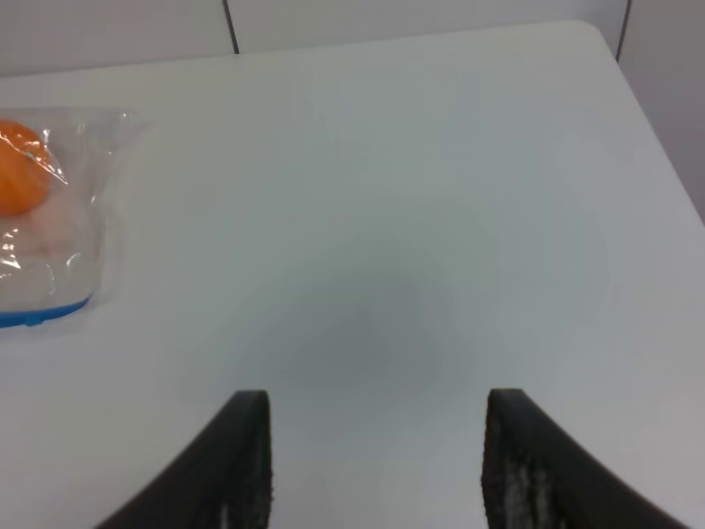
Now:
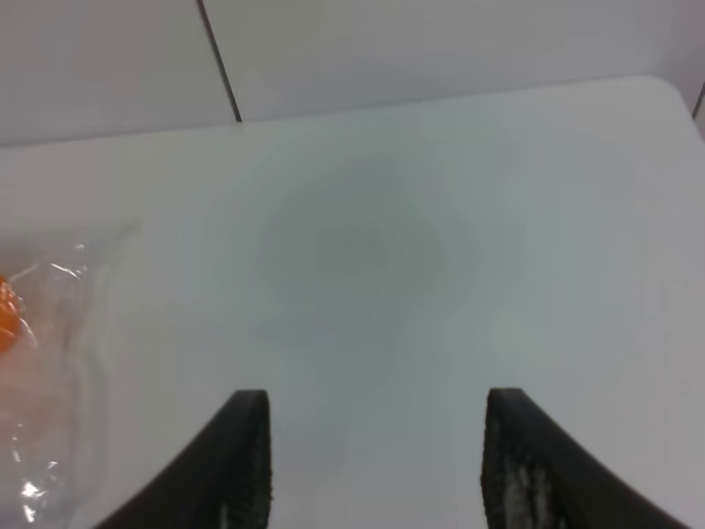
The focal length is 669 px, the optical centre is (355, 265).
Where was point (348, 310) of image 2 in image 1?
[325, 172]
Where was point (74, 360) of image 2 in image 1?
[97, 208]
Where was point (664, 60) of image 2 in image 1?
[586, 2]
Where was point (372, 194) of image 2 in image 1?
[347, 99]
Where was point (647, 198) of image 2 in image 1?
[569, 97]
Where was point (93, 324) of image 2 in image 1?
[113, 185]
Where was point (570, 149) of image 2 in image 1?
[509, 68]
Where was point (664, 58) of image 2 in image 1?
[585, 1]
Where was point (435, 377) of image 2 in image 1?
[394, 211]
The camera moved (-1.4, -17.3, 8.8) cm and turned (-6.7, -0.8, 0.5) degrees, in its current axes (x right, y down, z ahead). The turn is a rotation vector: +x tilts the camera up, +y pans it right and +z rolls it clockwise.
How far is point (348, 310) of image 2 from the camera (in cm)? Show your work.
Same point in image 1: (325, 172)
Lens distortion: small
Without the rotation = (325, 172) rotated by (6.7, 0.8, -0.5) degrees = (333, 91)
Shift in y = 91 - 310 = -219 px
Pixels from centre = 91 - 265 = -174 px
Depth = (focal length × move down - pixels from centre × move ahead) / shift = (669 × (-17.3) - (-174) × 8.8) / (-219) = (-11573.7 - (-1531.2)) / (-219) = -10042.5 / (-219) = 45.9 cm
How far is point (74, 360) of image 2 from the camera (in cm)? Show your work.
Same point in image 1: (97, 208)
Lens distortion: small
Without the rotation = (97, 208) rotated by (6.7, 0.8, -0.5) degrees = (103, 131)
Shift in y = 131 - 360 = -229 px
Pixels from centre = 131 - 265 = -134 px
Depth = (focal length × move down - pixels from centre × move ahead) / shift = (669 × (-17.3) - (-134) × 8.8) / (-229) = (-11573.7 - (-1179.2)) / (-229) = -10394.5 / (-229) = 45.4 cm
